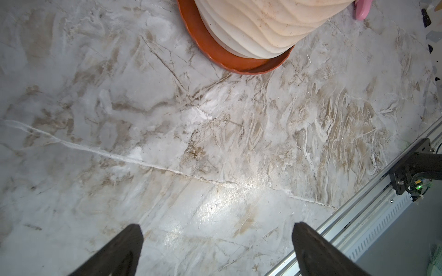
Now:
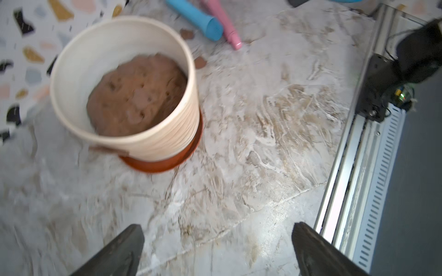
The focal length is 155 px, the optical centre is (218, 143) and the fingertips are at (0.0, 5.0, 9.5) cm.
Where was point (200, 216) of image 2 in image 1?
[218, 149]
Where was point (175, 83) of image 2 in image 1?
out of view
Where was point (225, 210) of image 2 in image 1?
[246, 164]
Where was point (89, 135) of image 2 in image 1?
out of view
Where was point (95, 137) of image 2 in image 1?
out of view
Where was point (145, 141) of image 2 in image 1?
out of view
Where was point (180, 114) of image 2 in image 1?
out of view
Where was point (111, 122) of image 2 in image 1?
out of view
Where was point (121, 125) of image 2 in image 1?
out of view
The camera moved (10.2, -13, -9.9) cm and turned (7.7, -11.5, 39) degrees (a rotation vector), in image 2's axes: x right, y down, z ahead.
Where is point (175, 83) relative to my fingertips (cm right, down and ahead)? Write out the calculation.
In image 1: out of view, so can't triangulate
Estimated depth: about 29.4 cm
Right of the camera: about -8.1 cm
Down from the camera: about -10.6 cm
Offset = (right, down, depth) - fingertips = (-8.1, -10.6, 29.4) - (0.0, 5.0, 9.5) = (-8.1, -15.6, 19.9) cm
If I closed now, would that point be between the fingertips? no
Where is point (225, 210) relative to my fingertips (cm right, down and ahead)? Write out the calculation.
In image 1: (246, 164)
Lens distortion: small
With the camera's turn undone = (246, 164) rotated by (-7.7, 11.5, -39) degrees = (293, 151)
Shift in x = 293 - 225 = 68 px
Pixels from centre = 293 - 218 = 75 px
Depth = (focal length * move right - pixels from centre * move ahead) / shift = (155 * 10.2 - 75 * (-9.9)) / 68 = (1581 - (-742.5)) / 68 = 2323.5 / 68 = 34.2 cm
Right of the camera: about 1.7 cm
Down from the camera: about 13.9 cm
Offset = (right, down, depth) - fingertips = (1.7, 13.9, 34.2) - (0.0, 5.0, 9.5) = (1.7, 8.9, 24.7) cm
If I closed now, would that point be between the fingertips? no
